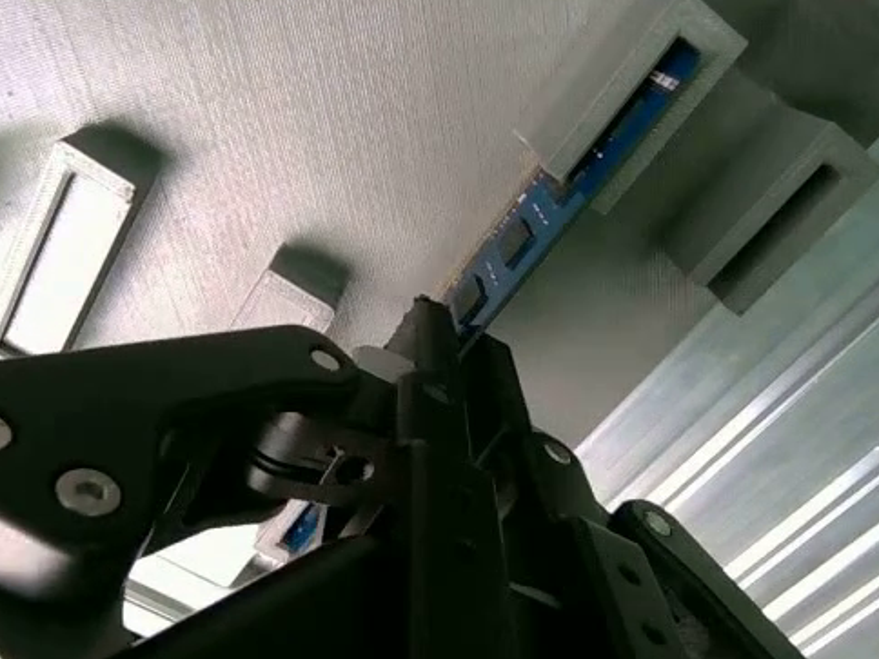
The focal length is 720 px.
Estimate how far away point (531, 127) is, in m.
0.143
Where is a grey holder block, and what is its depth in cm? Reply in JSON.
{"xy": [796, 175], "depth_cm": 12.7}
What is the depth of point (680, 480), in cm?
19.8
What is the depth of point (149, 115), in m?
0.147
